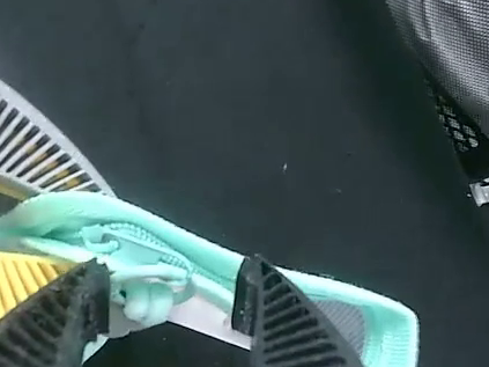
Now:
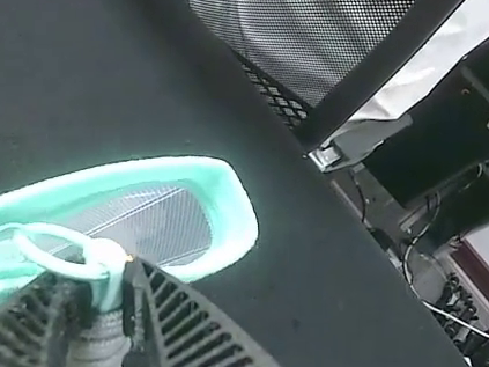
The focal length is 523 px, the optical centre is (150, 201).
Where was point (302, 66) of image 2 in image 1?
[488, 93]
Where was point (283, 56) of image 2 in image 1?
[470, 77]
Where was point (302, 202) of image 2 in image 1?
[453, 244]
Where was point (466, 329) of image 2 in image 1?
out of view
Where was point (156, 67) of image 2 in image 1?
[337, 69]
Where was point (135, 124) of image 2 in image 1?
[302, 124]
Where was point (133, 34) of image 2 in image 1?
[322, 29]
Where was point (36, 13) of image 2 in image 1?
out of view
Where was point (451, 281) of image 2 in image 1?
out of view
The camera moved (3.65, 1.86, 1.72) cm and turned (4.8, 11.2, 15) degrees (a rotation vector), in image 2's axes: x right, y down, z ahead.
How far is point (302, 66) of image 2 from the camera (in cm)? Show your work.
Match in image 1: (488, 93)
Lens distortion: small
Without the rotation = (488, 93) rotated by (-4.8, -11.2, -15) degrees = (326, 83)
Parallax in x = 326 - 302 = 24 px
Pixels from centre = 326 - 150 = 176 px
Depth = (focal length * move right - pixels from centre * move ahead) / parallax = (523 * 3.65 - 176 * 1.72) / 24 = (1908.95 - 302.72) / 24 = 1606.23 / 24 = 66.9 cm
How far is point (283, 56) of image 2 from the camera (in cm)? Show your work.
Match in image 1: (470, 77)
Lens distortion: small
Without the rotation = (470, 77) rotated by (-4.8, -11.2, -15) degrees = (307, 73)
Parallax in x = 307 - 283 = 24 px
Pixels from centre = 307 - 150 = 157 px
Depth = (focal length * move right - pixels from centre * move ahead) / parallax = (523 * 3.65 - 157 * 1.72) / 24 = (1908.95 - 270.04) / 24 = 1638.91 / 24 = 68.3 cm
